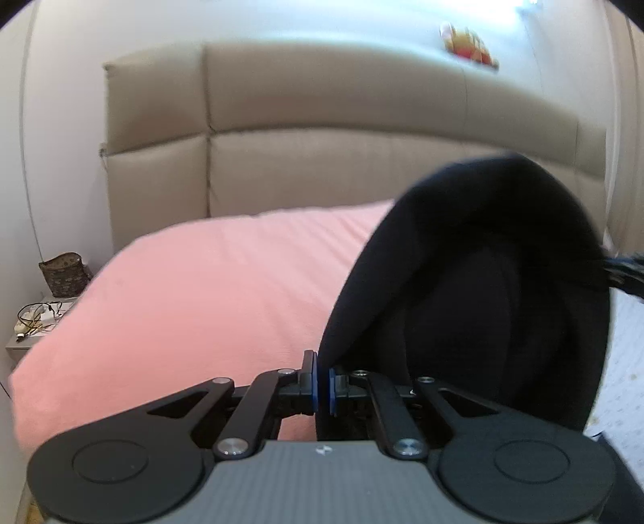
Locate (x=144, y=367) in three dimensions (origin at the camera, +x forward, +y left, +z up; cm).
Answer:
(21.4, 14.9, -7.4)

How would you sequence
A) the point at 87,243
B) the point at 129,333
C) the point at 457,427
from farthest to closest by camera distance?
the point at 87,243, the point at 129,333, the point at 457,427

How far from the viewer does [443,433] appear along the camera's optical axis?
0.216 feet

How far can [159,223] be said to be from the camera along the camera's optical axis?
2.204 feet

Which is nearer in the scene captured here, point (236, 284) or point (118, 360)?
point (118, 360)

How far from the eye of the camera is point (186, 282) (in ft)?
1.03

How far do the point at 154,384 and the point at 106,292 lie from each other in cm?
19.9

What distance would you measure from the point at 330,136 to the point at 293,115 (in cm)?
10.6

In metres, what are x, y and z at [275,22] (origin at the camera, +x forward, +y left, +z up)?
(0.668, 0.139, 0.792)

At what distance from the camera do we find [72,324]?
254 millimetres

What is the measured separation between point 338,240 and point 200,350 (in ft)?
0.79

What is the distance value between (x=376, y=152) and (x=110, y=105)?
69.7cm

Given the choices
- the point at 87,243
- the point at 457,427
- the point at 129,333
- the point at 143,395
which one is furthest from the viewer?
the point at 87,243

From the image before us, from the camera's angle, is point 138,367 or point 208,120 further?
point 208,120

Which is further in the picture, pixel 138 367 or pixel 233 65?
pixel 233 65

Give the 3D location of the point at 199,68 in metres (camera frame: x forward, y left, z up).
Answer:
(0.540, 0.286, 0.498)

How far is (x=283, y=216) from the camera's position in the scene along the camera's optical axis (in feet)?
1.63

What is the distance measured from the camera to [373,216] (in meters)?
0.51

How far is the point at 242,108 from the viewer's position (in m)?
0.61

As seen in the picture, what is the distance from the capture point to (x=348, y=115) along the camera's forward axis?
65.9 cm

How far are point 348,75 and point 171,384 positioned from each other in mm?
733

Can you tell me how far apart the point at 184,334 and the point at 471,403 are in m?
0.23

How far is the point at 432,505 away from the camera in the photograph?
0.130 feet
